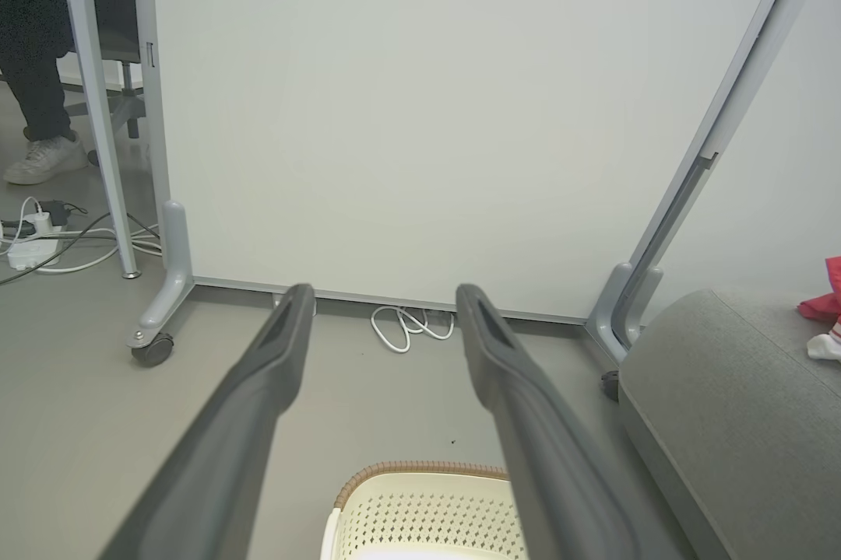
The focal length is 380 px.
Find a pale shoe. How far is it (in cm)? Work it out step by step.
Pixel: (43, 159)
Opposite edges: (35, 141), (50, 179)
Apparent size = √((50 - 35)² + (179 - 141)²) = 41 px
True size ≈ 13.8 cm
Depth = focal length · true size / apparent size = 380 · 13.8 / 41 = 127.9 cm
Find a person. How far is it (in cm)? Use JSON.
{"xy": [25, 78], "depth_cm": 113.0}
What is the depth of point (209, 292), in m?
0.890
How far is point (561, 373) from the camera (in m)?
0.851
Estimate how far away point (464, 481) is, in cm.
45.2
